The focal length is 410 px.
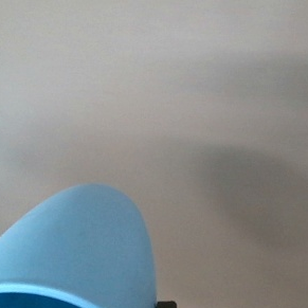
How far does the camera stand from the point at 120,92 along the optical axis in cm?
48.0

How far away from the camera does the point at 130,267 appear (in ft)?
0.490

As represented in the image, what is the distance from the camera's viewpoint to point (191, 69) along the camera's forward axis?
1.339 feet

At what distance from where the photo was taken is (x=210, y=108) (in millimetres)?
399

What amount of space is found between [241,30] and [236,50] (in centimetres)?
1.8

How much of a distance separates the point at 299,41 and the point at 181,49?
0.123 metres

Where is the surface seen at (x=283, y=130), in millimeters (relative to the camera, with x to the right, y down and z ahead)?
(113, -20, 351)

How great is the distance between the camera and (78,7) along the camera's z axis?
0.506 metres

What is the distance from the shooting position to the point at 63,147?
0.572 metres

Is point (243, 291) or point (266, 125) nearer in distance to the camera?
point (266, 125)

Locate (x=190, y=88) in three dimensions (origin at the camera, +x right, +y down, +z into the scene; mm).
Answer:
(36, -66, 413)

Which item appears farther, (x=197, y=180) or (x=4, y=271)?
(x=197, y=180)

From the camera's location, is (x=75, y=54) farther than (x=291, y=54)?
Yes

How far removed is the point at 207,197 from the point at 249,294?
106 millimetres

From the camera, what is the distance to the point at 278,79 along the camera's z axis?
34.7cm

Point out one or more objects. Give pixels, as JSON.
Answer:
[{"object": "cup", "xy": [47, 297]}]

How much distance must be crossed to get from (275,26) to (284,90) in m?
0.054

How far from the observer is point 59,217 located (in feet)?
0.527
